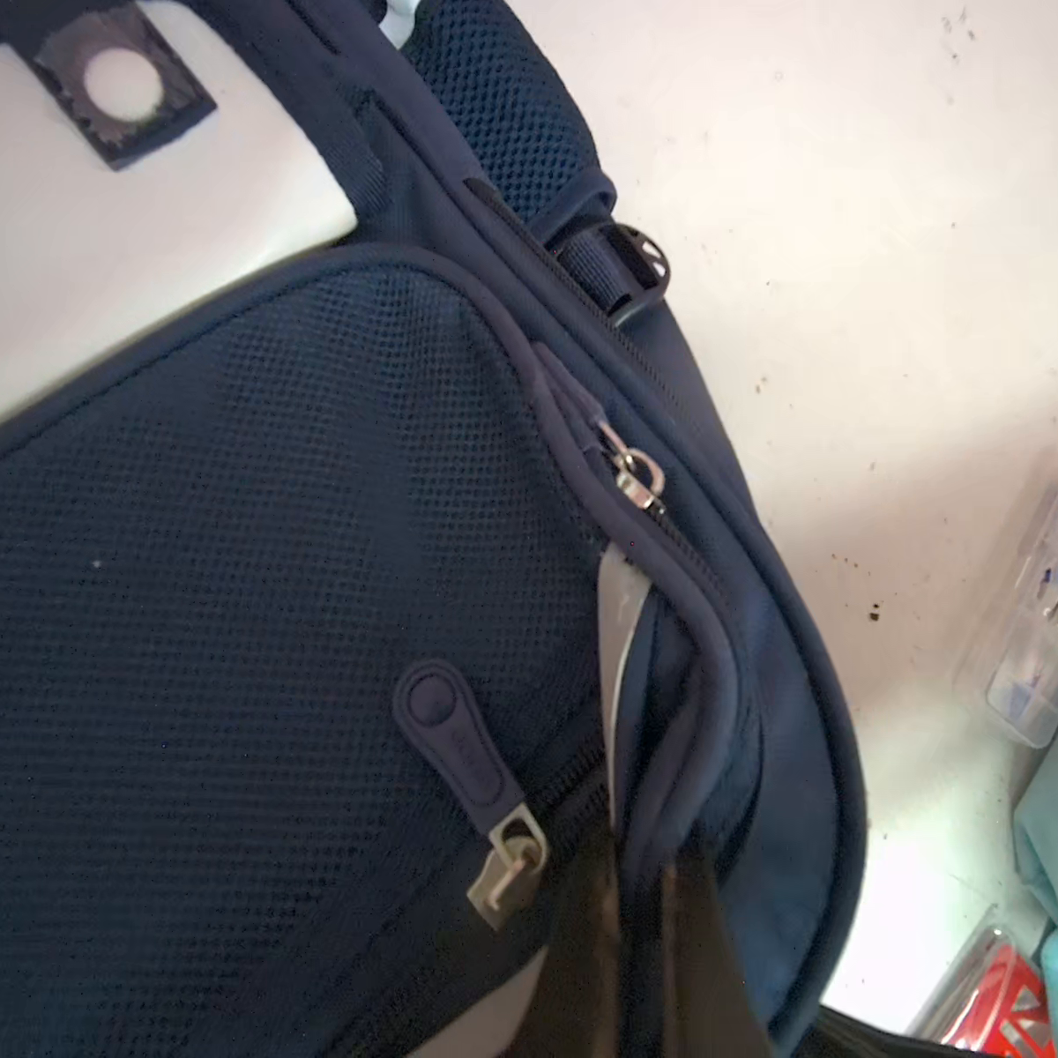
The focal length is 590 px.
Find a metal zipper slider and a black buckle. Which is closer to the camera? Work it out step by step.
Metal zipper slider: pixel (438, 714), depth ≈ 11.8 cm
Black buckle: pixel (614, 262), depth ≈ 15.3 cm
Depths: 11.8 < 15.3
Closer to the camera: metal zipper slider
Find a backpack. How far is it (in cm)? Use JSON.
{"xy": [220, 570], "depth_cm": 11.3}
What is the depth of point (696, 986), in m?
0.063
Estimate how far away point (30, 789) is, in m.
0.106
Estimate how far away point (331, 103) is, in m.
0.133
